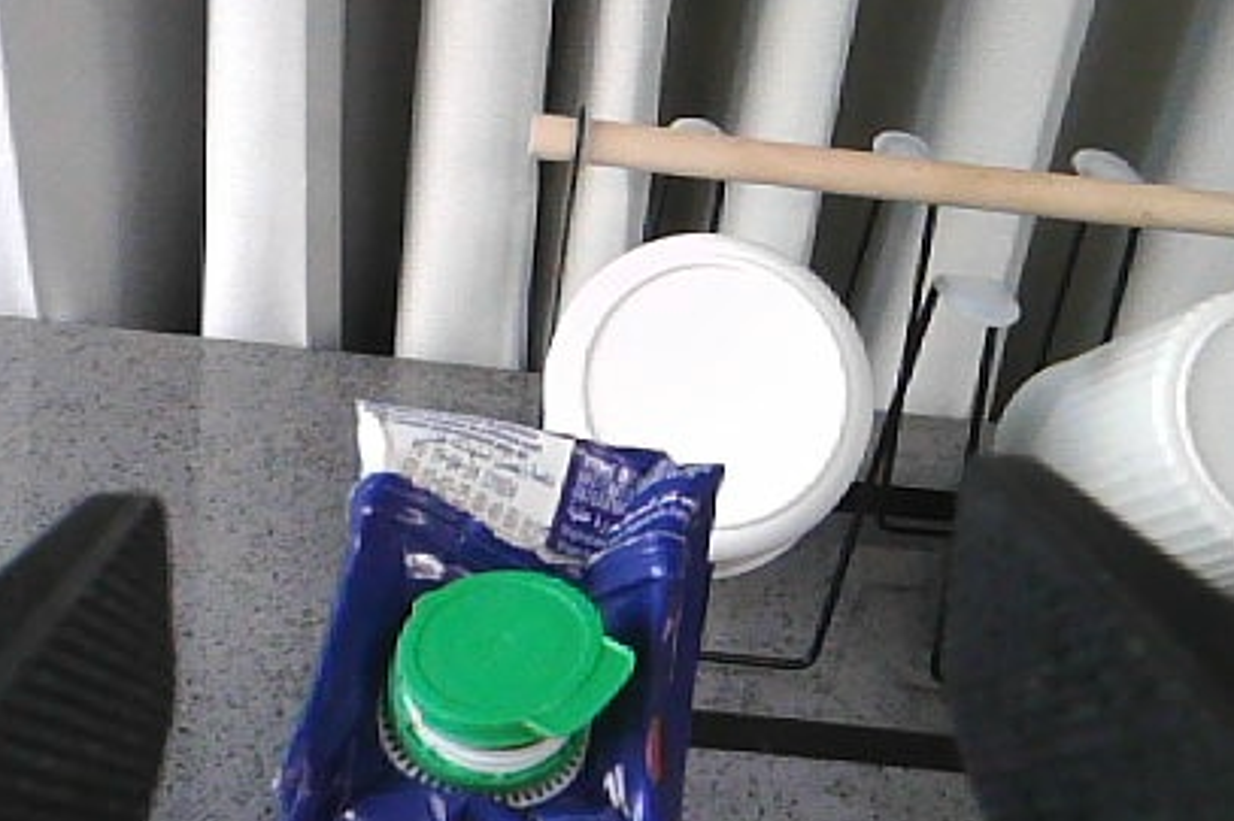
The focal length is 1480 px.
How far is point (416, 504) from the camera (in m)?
0.24
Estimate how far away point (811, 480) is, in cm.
38.0
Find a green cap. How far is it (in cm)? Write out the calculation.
Pixel: (504, 664)
Edge pixels: (434, 770), (563, 580)
Apparent size = sqrt((563 - 434)^2 + (770 - 580)^2) = 230 px
Real size: about 3.3 cm
Distance from the camera = focal length * real size / apparent size = 1480 * 3.3 / 230 = 21.2 cm
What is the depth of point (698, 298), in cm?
40.2
